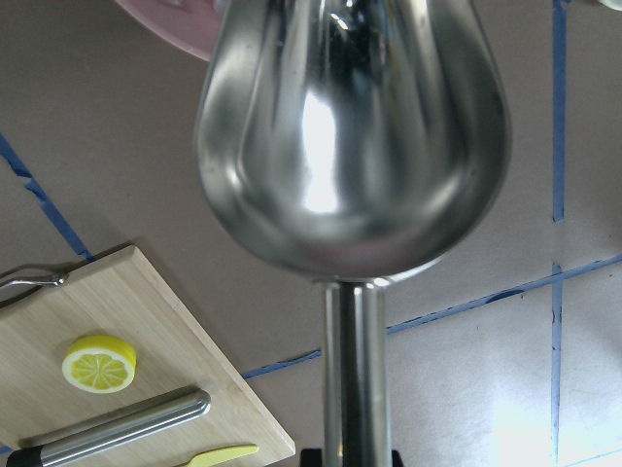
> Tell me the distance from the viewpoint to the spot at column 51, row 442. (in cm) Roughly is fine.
46 centimeters.
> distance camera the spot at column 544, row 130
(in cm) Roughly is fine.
36 centimeters.
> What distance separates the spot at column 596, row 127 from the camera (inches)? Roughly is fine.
14 inches.
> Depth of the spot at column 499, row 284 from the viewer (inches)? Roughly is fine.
18 inches.
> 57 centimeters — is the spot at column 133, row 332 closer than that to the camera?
Yes.
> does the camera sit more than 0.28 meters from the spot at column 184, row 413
Yes.
